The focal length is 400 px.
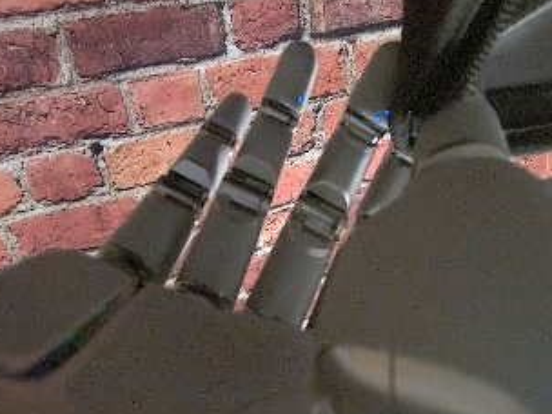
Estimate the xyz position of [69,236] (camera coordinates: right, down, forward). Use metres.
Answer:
(-0.281, 0.039, 0.573)

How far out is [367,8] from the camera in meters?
0.537

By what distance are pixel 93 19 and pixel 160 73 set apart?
8.9 cm

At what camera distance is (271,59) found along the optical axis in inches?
21.22

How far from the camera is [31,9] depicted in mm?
479

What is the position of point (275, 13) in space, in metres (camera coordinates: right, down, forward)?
(0.001, -0.227, 0.521)

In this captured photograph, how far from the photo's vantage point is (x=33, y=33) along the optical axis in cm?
48.7

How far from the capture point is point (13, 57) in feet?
1.610

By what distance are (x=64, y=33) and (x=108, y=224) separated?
0.225 meters

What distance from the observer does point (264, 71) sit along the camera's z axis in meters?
0.542

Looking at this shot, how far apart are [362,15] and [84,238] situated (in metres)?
0.472

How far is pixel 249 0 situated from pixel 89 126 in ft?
0.816

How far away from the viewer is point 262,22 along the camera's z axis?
1.713 ft

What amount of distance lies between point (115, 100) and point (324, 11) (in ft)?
0.941

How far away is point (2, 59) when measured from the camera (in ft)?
1.603

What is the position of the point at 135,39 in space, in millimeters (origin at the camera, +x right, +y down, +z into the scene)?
(-168, -187, 505)

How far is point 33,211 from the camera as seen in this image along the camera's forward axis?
55.4 cm
